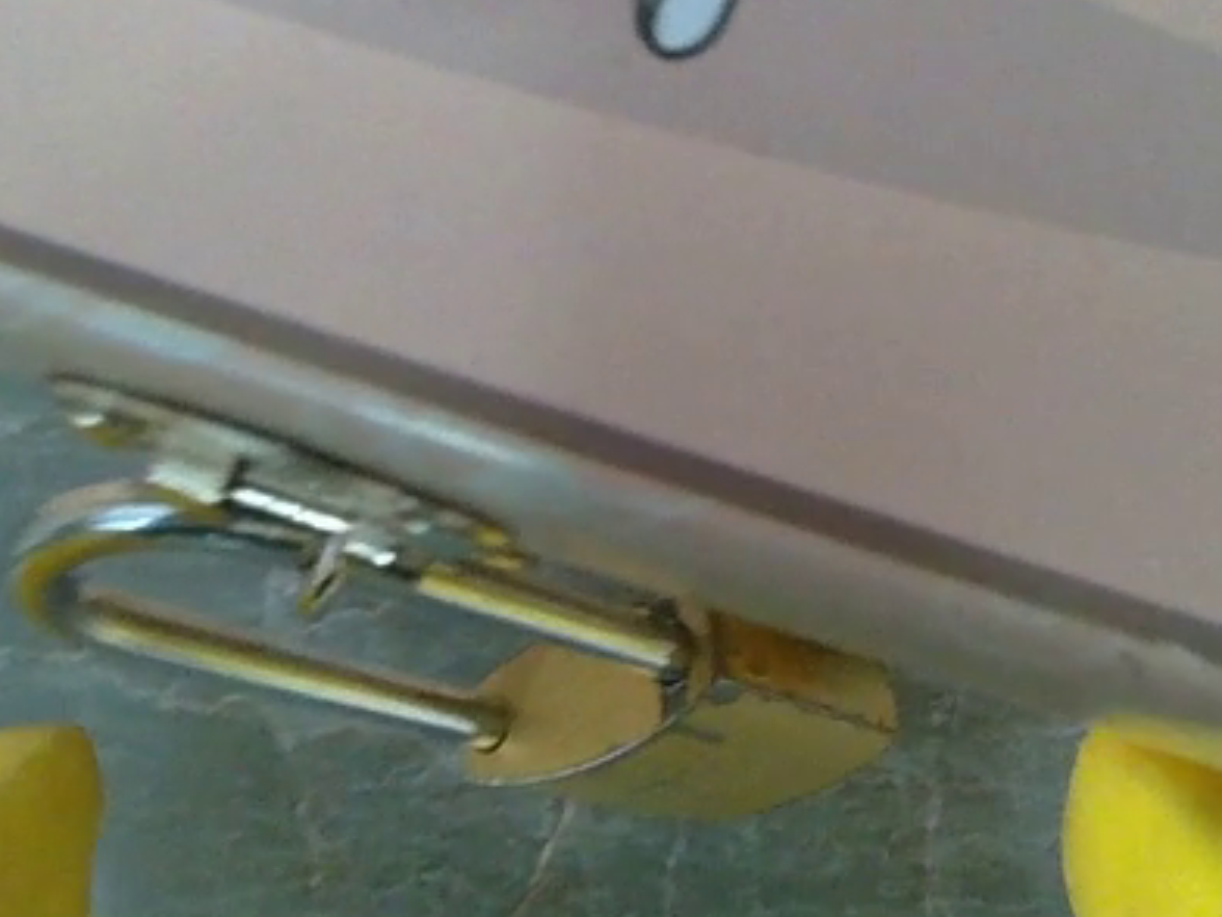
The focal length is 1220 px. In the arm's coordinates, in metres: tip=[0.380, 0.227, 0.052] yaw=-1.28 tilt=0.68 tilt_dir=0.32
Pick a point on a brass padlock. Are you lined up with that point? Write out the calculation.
Brass padlock: pixel (665, 722)
Spot straight below the gripper: (589, 781)
Gap right in the image ~ 0.006 m
Gap up in the image ~ 0.006 m
Image right, in the arm's axes = (cos(yaw), sin(yaw)) = (cos(-1.28), sin(-1.28)) = (0.287, -0.958)
Image up, in the arm's axes = (-sin(yaw), cos(yaw)) = (0.958, 0.287)
Move = gap right * image right + gap up * image up = 0.006 * (0.287, -0.958) + 0.006 * (0.958, 0.287) = (0.007, -0.004) m
Goal = tip + move = (0.380, 0.227) + (0.007, -0.004) = (0.387, 0.223) m
Distance to move = sqrt(0.007**2 + (-0.004)**2) = 0.008 m
Lined up (within 0.02 m)? 0.008 < 0.02, so yes
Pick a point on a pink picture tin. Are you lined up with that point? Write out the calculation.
Pink picture tin: pixel (821, 216)
Spot straight below the gripper: (589, 781)
Gap right in the image ~ 0.011 m
Gap up in the image ~ 0.030 m
Image right, in the arm's axes = (cos(yaw), sin(yaw)) = (cos(-1.28), sin(-1.28)) = (0.287, -0.958)
Image up, in the arm's axes = (-sin(yaw), cos(yaw)) = (0.958, 0.287)
Move = gap right * image right + gap up * image up = 0.011 * (0.287, -0.958) + 0.030 * (0.958, 0.287) = (0.032, -0.002) m
Goal = tip + move = (0.380, 0.227) + (0.032, -0.002) = (0.412, 0.225) m
Distance to move = sqrt(0.032**2 + (-0.002)**2) = 0.032 m
Lined up (within 0.02 m)? 0.032 >= 0.02, so no
